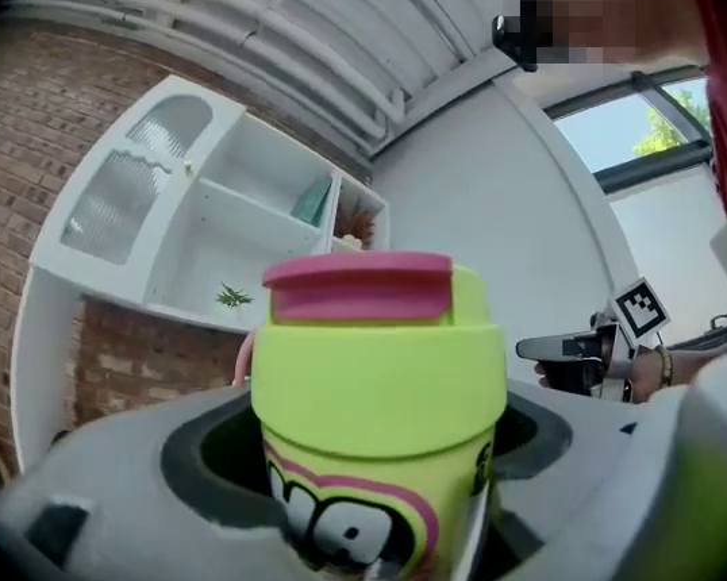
What's the as-the-crow-flies distance from point (514, 164) to the cup seen at (379, 393)? Round it. Say it as you would aloud. -> Forty-four inches
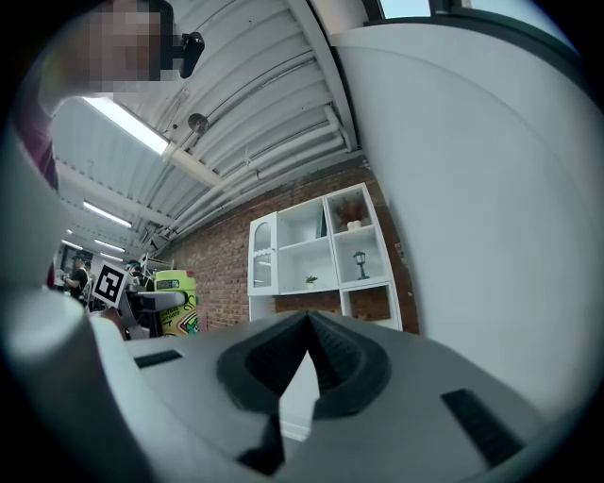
What's the as-the-crow-flies distance from point (191, 245) to the shelf seen at (325, 253)? Round it. Say it as you would aloud. -> One hundred twelve inches
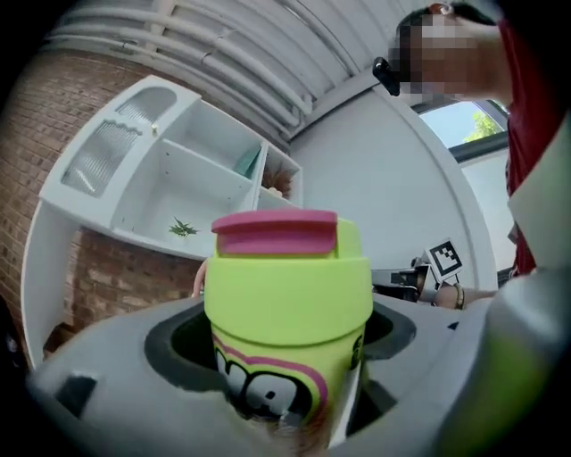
What's the as-the-crow-flies distance from point (299, 159) to point (268, 246)? Round it. Say it as you would aloud. -> Fifty-six inches
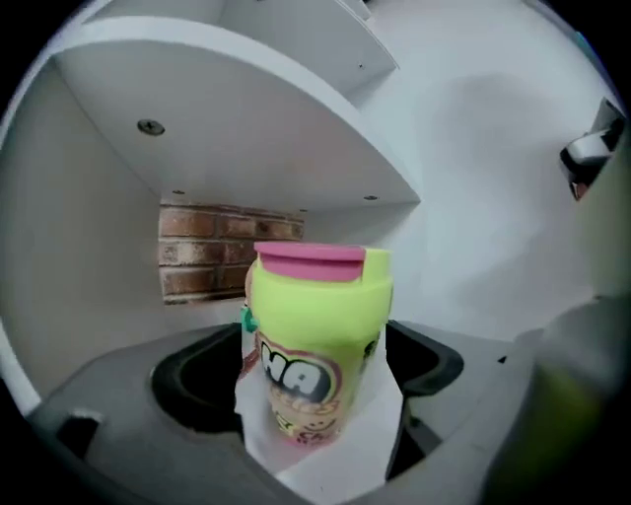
What's the as-the-crow-flies distance from point (359, 128) to point (275, 147)? Round it. Say it as you would aloud. -> Two inches
